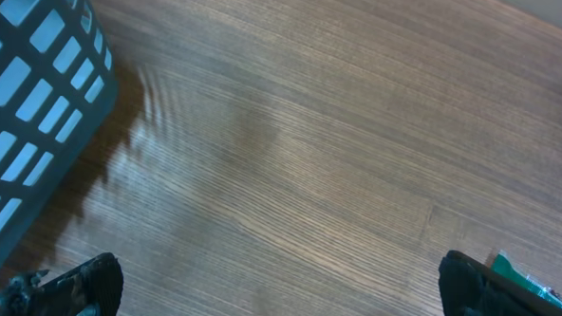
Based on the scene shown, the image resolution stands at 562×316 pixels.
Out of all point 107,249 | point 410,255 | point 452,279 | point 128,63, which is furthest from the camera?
point 128,63

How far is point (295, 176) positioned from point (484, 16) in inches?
12.25

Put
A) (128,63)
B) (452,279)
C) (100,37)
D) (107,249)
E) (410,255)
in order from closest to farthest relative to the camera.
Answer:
(452,279) → (100,37) → (107,249) → (410,255) → (128,63)

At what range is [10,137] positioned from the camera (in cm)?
17.9

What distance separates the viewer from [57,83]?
197 mm

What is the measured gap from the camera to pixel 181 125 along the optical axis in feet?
0.962

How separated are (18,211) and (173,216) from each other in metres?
0.107

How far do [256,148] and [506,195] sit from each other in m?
0.254

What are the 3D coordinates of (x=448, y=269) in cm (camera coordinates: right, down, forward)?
(4.9, 3.3, 8.8)

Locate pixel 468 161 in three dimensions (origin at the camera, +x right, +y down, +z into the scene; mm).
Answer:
(192, 4, 312)

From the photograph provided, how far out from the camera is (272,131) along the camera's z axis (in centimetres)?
30.0

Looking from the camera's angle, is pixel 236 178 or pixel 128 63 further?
pixel 128 63

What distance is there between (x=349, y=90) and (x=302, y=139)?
0.249ft

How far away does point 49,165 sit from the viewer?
0.752ft

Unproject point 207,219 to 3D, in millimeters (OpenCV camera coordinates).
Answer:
(-64, 54, 270)

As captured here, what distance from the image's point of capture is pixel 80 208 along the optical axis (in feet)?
0.862

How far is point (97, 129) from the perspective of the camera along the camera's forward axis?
11.17 inches

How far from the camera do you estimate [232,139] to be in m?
0.294

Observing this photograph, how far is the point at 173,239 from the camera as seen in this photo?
0.262 metres

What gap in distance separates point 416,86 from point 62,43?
0.314m

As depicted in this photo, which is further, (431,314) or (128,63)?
(128,63)

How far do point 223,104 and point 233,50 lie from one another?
6.3 centimetres

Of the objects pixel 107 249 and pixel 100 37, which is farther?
pixel 107 249
